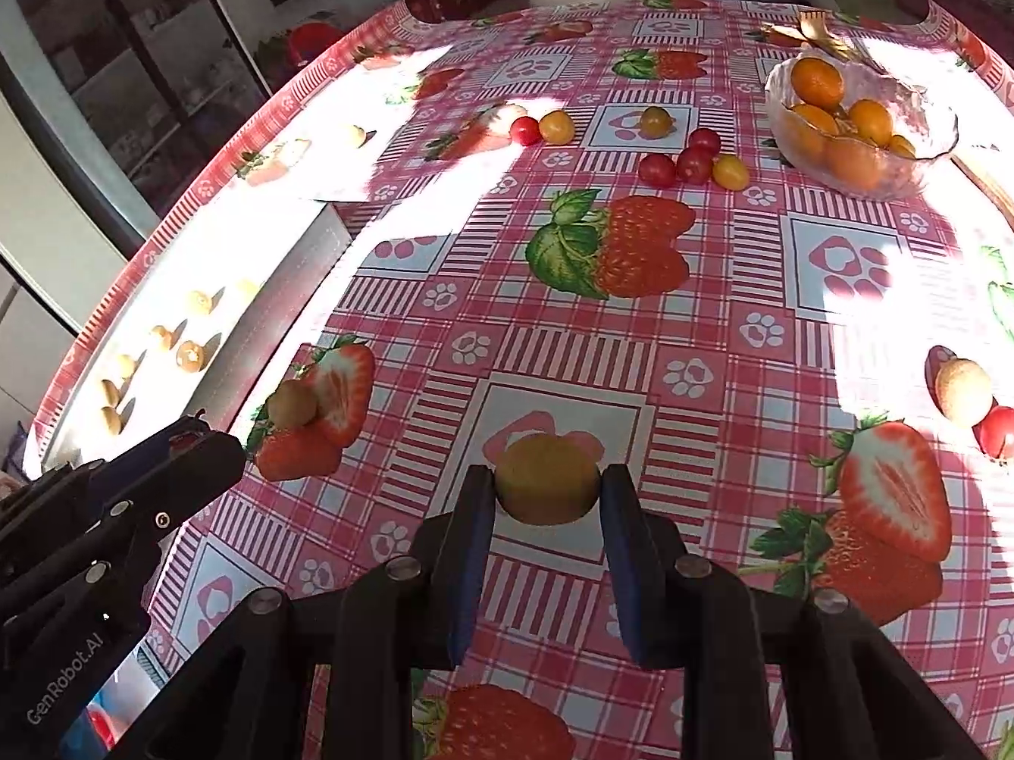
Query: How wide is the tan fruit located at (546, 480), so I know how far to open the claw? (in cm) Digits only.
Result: 2.6
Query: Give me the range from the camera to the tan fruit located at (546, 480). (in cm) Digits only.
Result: 11.2
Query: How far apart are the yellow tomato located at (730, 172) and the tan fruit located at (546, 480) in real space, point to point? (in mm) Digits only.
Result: 195
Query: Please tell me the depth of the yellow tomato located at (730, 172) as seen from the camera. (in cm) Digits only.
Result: 21.9
